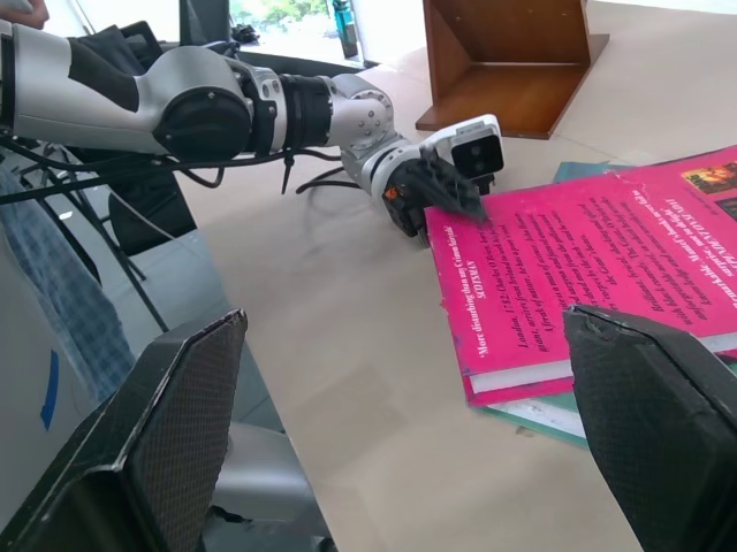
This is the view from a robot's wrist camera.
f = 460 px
Operator: I'm checking: the spot at pixel (614, 125) further than 9 inches from the camera? Yes or no?
Robot: yes
Operator: Estimate depth: the spot at pixel (600, 446). Answer in inches. Number only.
Robot: 3
Operator: From this vantage point, how far off is the spot at pixel (461, 523), in inches? Number only.
Robot: 9
Operator: Which of the spot at pixel (651, 411) and the spot at pixel (257, 251) is the camera farther from?
Robot: spot at pixel (257, 251)
